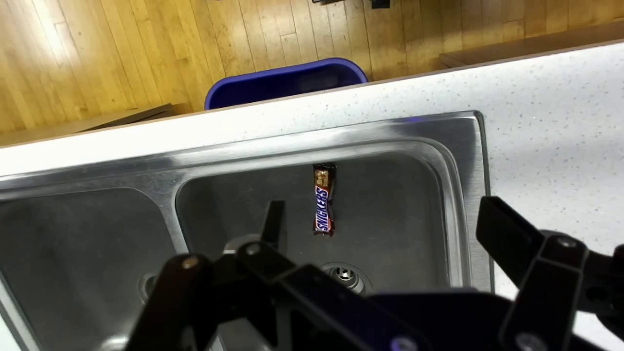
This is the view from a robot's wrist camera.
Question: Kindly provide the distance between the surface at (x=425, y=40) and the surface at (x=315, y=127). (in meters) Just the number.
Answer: 0.856

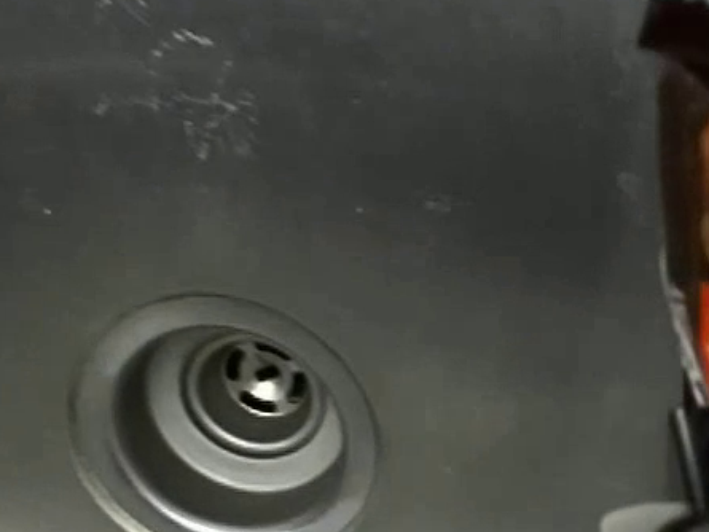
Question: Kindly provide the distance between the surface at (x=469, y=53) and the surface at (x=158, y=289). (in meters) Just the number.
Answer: 0.118

